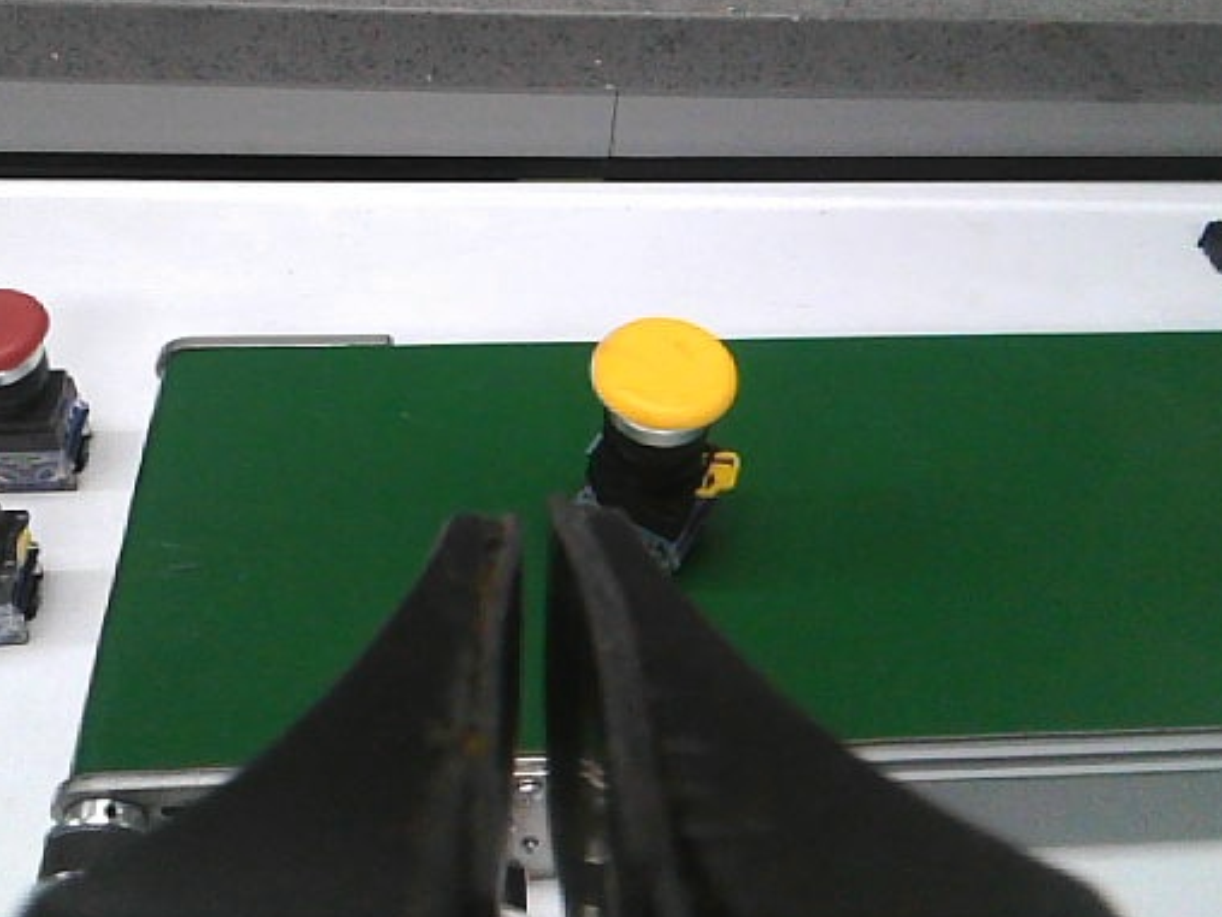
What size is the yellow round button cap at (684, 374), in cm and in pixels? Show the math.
Real size ≈ 3.8 cm
Endpoints: (592, 374), (737, 374)
Size in the image = 737 - 592 = 145 px
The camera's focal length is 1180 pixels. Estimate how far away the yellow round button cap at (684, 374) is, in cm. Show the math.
Depth = focal length · real size / size in the image = 1180 · 3.8 / 145 = 30.9 cm
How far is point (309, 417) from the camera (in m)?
0.39
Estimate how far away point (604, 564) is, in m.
0.10
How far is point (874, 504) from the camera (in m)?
0.37
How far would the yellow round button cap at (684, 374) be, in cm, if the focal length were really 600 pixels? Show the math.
Depth = focal length · real size / size in the image = 600 · 3.8 / 145 = 15.7 cm
